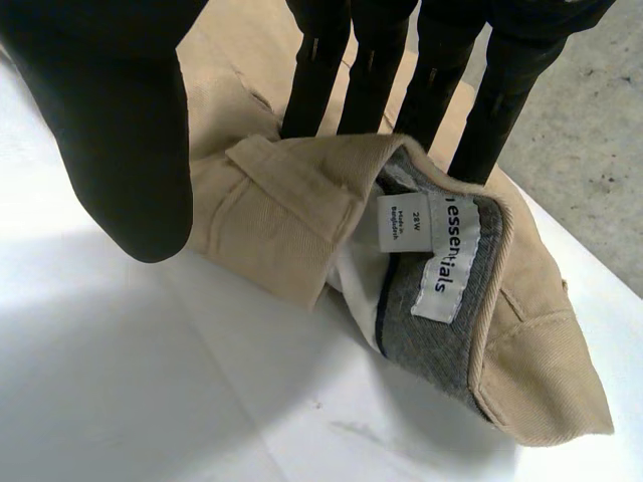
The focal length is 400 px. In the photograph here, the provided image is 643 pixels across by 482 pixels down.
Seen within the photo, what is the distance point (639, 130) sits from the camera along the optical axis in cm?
46.1

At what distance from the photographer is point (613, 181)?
1.603 ft

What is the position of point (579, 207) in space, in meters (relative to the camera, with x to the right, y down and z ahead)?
(0.343, -0.040, 0.516)

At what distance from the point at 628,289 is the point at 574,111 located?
0.762 ft

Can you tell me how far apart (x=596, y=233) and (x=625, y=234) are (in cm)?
3.0

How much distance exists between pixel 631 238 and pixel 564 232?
0.251 ft

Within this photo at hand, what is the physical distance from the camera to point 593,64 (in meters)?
0.48

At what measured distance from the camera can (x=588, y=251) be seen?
1.646 feet

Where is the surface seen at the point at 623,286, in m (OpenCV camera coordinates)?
(0.376, 0.060, 0.482)

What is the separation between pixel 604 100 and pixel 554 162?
0.09m

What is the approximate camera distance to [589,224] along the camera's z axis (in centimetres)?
51.3

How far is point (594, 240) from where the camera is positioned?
512mm

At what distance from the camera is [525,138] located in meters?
0.54

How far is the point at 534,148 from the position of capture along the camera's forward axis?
53.4 cm

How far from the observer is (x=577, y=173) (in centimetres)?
51.0

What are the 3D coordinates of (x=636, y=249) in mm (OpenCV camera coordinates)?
(396, 15, 487)
